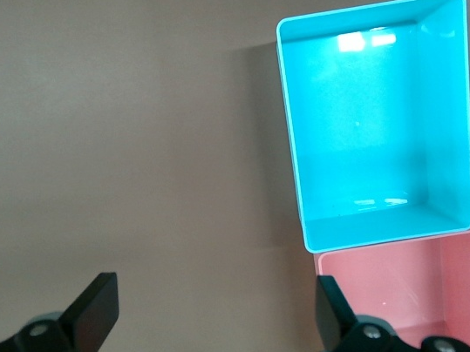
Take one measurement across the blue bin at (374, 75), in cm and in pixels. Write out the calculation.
Real span ≈ 31.6 cm
Edges: (368, 5), (399, 238)
Apparent span = √((399 - 368)² + (238 - 5)²) = 235 px
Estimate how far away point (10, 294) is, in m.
0.586
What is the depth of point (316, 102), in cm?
53.8
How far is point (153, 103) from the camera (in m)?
0.534
